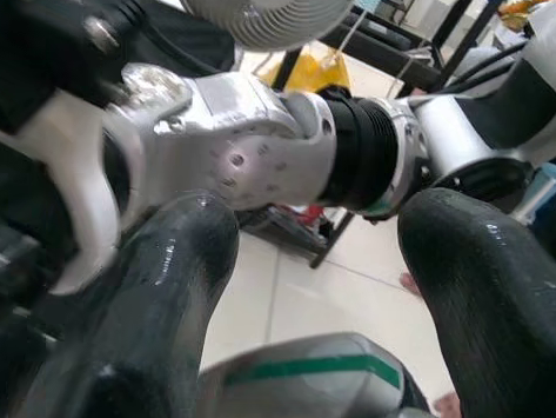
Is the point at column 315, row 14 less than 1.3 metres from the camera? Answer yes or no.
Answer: Yes
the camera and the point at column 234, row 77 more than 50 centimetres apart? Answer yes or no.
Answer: No
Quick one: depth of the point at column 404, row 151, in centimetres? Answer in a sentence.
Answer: The point at column 404, row 151 lies at roughly 25.6 centimetres from the camera.
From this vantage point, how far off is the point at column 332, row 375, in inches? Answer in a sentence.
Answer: The estimated depth of the point at column 332, row 375 from the camera is 15.2 inches.
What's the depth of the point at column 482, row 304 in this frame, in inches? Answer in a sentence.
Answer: The point at column 482, row 304 is at a depth of 2.8 inches.
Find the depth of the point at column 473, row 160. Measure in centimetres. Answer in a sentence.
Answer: In this image, the depth of the point at column 473, row 160 is roughly 24.4 centimetres.
